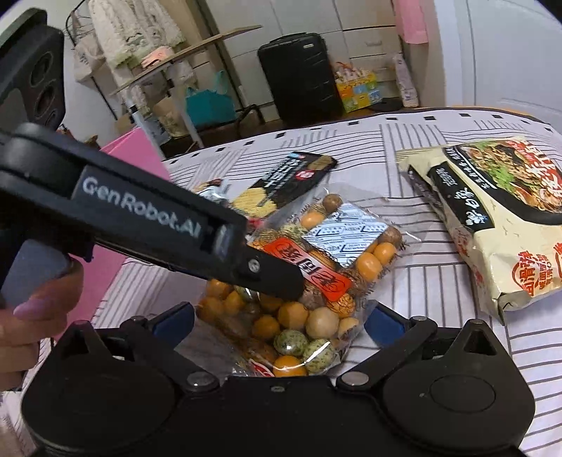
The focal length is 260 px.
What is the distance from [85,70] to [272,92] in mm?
1337

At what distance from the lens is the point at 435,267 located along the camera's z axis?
0.142 meters

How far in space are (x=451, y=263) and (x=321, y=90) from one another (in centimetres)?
143.0

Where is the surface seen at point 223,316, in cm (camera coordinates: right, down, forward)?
(-3.0, 3.9, 14.0)

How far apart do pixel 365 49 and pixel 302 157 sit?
152.0 centimetres

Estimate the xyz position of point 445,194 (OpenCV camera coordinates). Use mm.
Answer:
(100, -31, 131)

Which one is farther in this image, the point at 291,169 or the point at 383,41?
the point at 383,41

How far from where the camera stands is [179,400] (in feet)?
0.162

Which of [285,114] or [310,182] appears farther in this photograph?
[285,114]

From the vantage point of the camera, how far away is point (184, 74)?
1.408 m

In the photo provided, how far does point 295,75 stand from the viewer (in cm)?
120.4

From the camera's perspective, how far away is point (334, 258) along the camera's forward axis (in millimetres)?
146

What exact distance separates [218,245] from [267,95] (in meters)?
1.701

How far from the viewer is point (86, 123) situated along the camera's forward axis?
1.330m

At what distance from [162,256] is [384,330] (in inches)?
3.66

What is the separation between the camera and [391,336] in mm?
98

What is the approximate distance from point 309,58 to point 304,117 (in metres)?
0.369

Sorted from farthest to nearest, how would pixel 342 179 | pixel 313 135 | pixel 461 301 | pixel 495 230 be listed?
pixel 313 135 > pixel 342 179 > pixel 461 301 > pixel 495 230

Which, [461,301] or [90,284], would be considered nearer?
[461,301]

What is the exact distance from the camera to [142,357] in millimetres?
63

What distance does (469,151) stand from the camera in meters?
0.145

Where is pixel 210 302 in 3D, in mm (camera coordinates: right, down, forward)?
(-40, 33, 149)

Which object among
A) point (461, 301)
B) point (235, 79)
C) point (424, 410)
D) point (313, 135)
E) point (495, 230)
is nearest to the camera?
point (424, 410)
